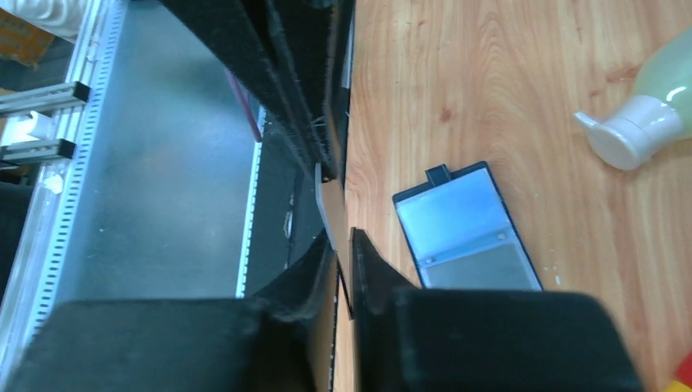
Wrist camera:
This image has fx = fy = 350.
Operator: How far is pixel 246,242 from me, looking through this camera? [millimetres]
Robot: 436 millimetres
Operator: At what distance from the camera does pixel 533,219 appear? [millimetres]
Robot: 333 millimetres
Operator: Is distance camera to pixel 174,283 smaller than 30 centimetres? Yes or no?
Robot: no
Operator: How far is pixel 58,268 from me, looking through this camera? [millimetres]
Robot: 542 millimetres
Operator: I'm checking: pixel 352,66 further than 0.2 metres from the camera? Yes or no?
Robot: yes
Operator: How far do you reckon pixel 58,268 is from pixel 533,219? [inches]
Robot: 26.3 inches
